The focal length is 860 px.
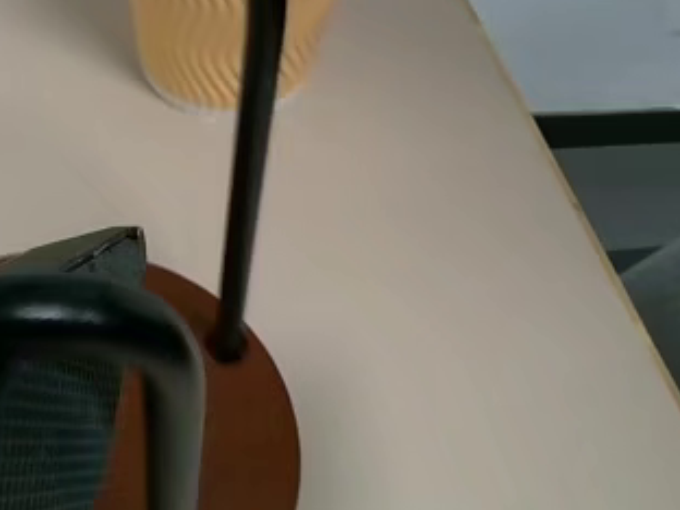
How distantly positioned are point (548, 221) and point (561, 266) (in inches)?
0.67

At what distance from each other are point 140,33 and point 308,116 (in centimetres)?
5.7

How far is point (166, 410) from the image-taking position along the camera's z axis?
0.083 metres

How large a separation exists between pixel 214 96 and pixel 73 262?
184 mm

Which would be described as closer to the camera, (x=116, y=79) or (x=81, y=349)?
(x=81, y=349)

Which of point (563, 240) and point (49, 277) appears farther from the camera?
point (563, 240)

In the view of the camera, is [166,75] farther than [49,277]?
Yes

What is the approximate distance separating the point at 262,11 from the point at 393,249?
13.1 cm

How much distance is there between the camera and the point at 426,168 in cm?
26.8

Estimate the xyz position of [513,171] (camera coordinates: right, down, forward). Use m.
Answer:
(0.055, -0.027, 0.273)

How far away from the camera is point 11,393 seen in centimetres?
7.0

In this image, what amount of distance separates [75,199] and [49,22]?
0.075m

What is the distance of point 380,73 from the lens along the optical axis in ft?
0.950

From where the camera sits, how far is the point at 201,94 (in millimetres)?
261

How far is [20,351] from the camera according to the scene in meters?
0.067

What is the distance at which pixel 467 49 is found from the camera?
0.997 ft

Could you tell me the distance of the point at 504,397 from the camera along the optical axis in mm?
224

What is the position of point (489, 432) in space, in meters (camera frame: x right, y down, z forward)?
(0.037, 0.044, 0.218)

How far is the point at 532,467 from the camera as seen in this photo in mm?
214

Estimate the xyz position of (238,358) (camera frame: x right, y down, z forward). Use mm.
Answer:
(-24, 24, 205)
